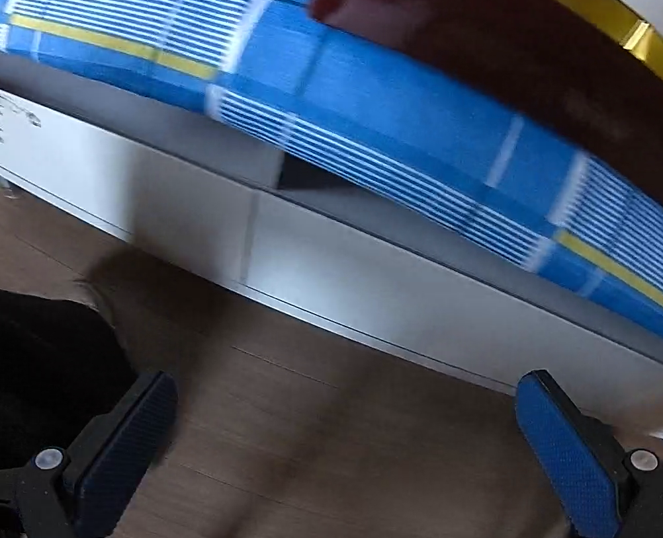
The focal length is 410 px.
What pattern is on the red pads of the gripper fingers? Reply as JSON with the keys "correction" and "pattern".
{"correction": "The gripper pads are blue, not red.", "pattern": "a fine, even texture"}
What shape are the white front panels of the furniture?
They are long, flat rectangles.
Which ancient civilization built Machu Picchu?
Machu Picchu was built by the Inca.
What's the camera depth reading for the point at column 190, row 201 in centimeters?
33.4cm.
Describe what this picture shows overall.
A gripper with two padded fingers is held over a brown wood-look floor, facing a low white piece of furniture. Patterned fabric with stripes and checks lies along the top of the furniture, and a dark reddish-brown object with a shiny gold part is at the upper right. A dark shape is visible at the left edge.
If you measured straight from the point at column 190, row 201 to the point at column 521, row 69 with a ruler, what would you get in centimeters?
28.0cm.
